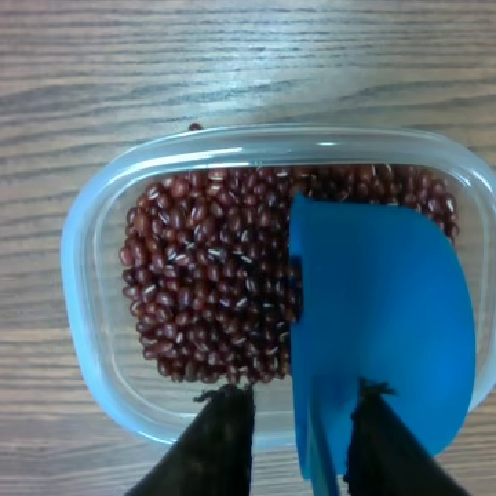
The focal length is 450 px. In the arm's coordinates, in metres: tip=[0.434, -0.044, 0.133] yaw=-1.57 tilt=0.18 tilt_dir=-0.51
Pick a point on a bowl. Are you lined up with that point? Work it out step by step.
Bowl: at (117, 372)
Going straight down, the gripper lands at: (291, 278)
Error right in the picture ≈ -0.067 m
Error up in the picture ≈ -0.032 m
Picture right, in the arm's axes = (cos(yaw), sin(yaw)) = (cos(-1.57), sin(-1.57)) = (0.001, -1.000)
Picture up, in the arm's axes = (-sin(yaw), cos(yaw)) = (1.000, 0.001)
Move = error right × picture right + error up × picture up = -0.067 × (0.001, -1.000) + (-0.032) × (1.000, 0.001) = (-0.032, 0.067) m
New position = tip + move = (0.434, -0.044) + (-0.032, 0.067) = (0.402, 0.023) m
Distance to move = √((-0.032)² + 0.067²) = 0.074 m
Lined up (within 0.02 m)? 0.074 ≥ 0.02, so no
